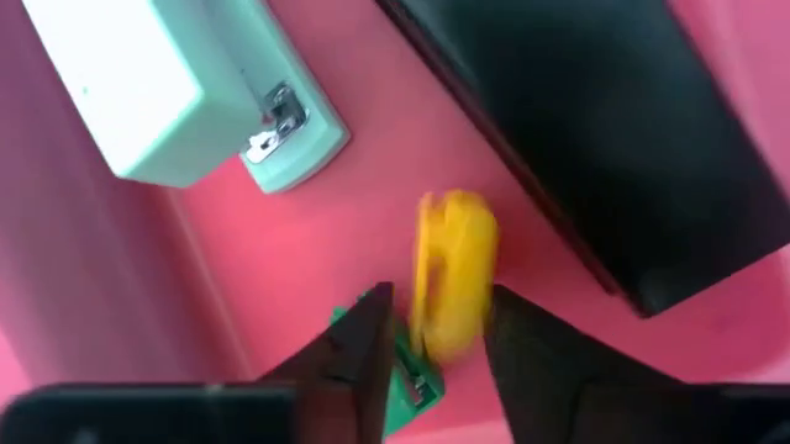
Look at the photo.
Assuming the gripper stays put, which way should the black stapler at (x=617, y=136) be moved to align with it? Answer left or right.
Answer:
Left.
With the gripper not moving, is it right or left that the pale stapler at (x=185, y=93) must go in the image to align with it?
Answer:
Right.
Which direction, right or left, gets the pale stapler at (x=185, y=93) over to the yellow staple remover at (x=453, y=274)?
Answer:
Right.
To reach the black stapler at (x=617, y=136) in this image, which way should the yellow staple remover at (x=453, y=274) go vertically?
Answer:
Up.
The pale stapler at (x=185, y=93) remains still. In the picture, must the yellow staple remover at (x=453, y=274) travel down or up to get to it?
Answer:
Up.
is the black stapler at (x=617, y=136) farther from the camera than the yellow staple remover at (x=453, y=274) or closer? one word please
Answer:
Closer.
